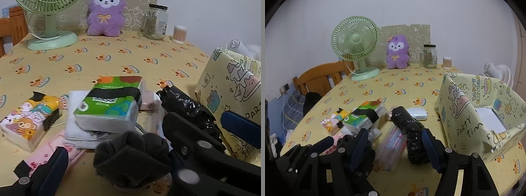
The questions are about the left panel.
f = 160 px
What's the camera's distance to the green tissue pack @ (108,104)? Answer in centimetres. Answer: 14.5 cm
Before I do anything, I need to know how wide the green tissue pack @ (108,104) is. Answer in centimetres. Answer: 6.0 cm
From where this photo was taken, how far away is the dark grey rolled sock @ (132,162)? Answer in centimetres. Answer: 9.3 cm
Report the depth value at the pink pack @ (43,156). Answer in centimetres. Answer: 14.2 cm
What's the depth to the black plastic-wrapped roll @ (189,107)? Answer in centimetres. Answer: 15.6 cm
